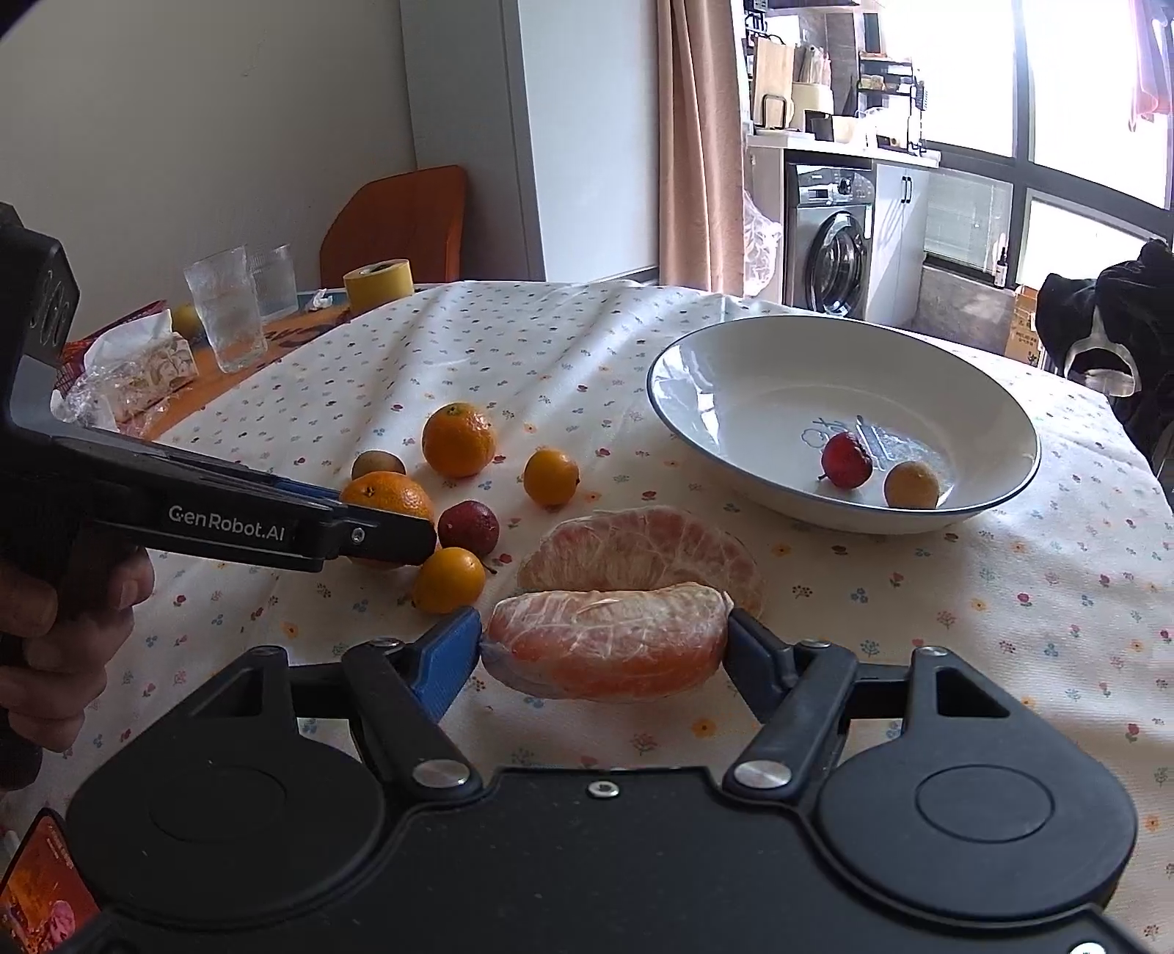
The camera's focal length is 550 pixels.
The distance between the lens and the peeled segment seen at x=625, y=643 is 12.5 centimetres.
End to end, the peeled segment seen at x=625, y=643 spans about 6.0 centimetres.
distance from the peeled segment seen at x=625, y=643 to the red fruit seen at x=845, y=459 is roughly 15.3 centimetres
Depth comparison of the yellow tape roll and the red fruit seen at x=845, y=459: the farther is the yellow tape roll.
